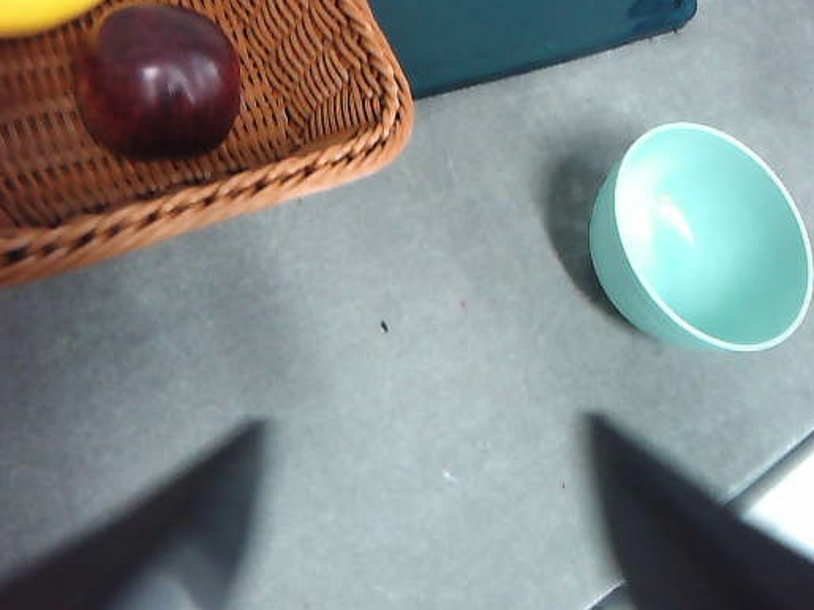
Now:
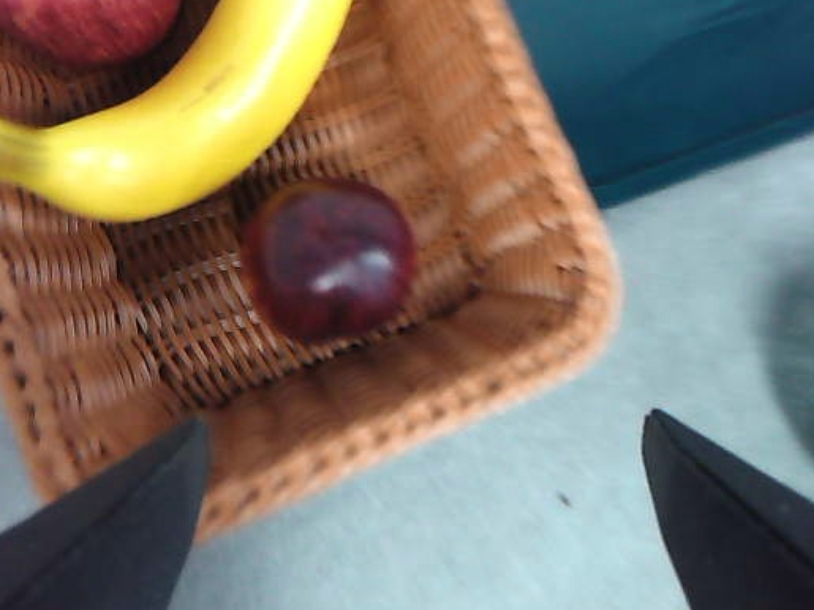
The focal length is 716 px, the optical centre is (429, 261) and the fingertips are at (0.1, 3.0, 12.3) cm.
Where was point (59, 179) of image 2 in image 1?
out of view
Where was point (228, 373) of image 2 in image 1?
[62, 199]
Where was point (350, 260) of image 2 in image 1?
[179, 53]
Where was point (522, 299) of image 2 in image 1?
[334, 132]
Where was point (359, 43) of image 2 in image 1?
out of view
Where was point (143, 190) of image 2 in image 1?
out of view
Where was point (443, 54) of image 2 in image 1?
out of view
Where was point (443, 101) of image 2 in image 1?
out of view
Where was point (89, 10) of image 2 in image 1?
out of view
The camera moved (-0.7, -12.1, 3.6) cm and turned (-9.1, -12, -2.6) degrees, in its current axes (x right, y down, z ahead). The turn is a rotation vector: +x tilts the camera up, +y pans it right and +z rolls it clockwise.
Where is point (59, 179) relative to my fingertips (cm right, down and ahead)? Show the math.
Same point in image 1: out of view, so can't triangulate
Estimated depth ≈ 21.7 cm
Right of the camera = (x - centre x) × depth / focal length = (59 - 429) × 21.7 / 716 = -11.2 cm
Down from the camera = (y - centre y) × depth / focal length = (179 - 261) × 21.7 / 716 = -2.5 cm
From the fingertips = (right, down, depth) - fingertips = (-11.2, -2.5, 21.7) - (0.1, 3.0, 12.3) = (-11.3, -5.5, 9.4) cm
Would the fingertips close on that exact spot? no
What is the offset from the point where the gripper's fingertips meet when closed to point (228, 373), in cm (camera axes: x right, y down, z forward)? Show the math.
Same point in image 1: (62, 199)
Lens distortion: small
Corrected for the turn = (62, 199) rotated by (9.1, 12, 2.6) degrees = (234, 79)
Parallax in y = 79 - 373 = -294 px
Pixels from centre = 79 - 261 = -182 px
Depth = (focal length × move down - pixels from centre × move ahead) / parallax = (716 × (-12.1) - (-182) × 3.6) / (-294) = (-8663.6 - (-655.2)) / (-294) = -8008.4 / (-294) = 27.2 cm
Right of the camera = (x - centre x) × depth / focal length = (228 - 429) × 27.2 / 716 = -7.6 cm
Down from the camera = (y - centre y) × depth / focal length = (373 - 261) × 27.2 / 716 = 4.3 cm
From the fingertips = (right, down, depth) - fingertips = (-7.6, 4.3, 27.2) - (0.1, 3.0, 12.3) = (-7.7, 1.3, 14.9) cm
Would the fingertips close on that exact spot? no
